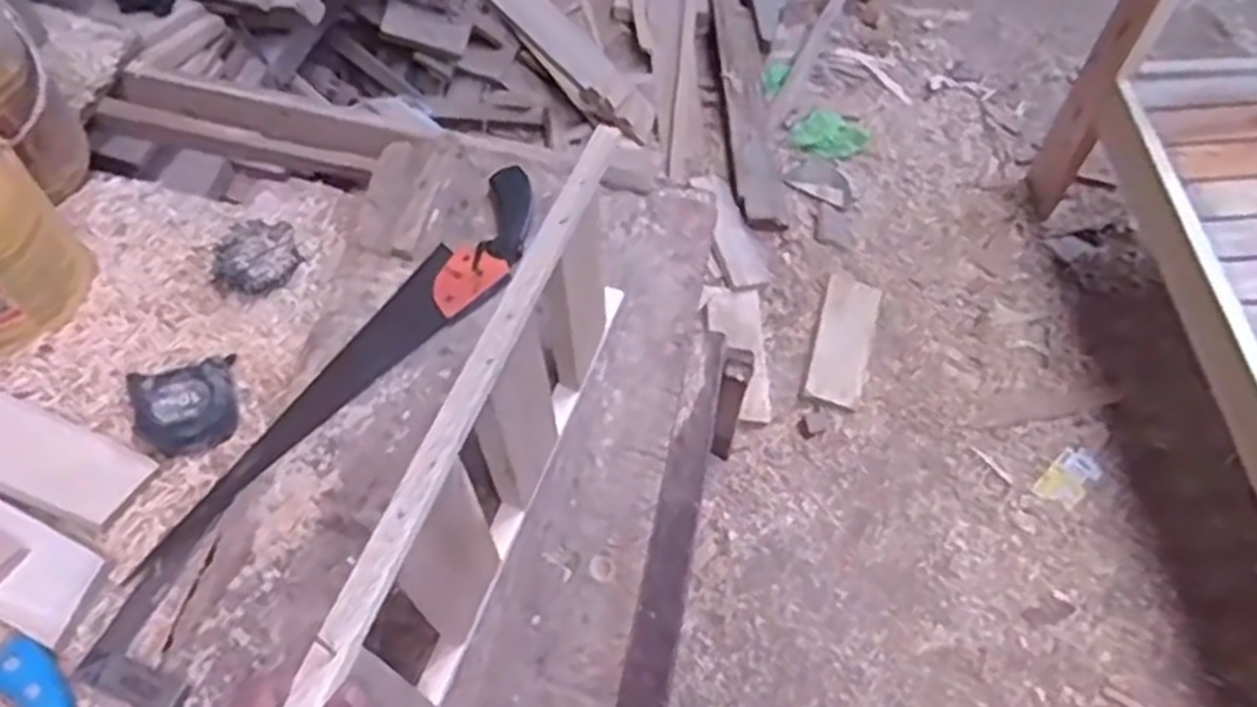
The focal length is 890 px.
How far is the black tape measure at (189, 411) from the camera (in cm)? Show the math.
Edge pixels: (134, 417), (237, 398)
Actual size ≈ 9.4 cm
Apparent size = √((237 − 134)² + (417 − 398)²) = 105 px
Distance from the camera = focal length × actual size ÷ apparent size = 890 × 9.4 ÷ 105 = 79.7 cm
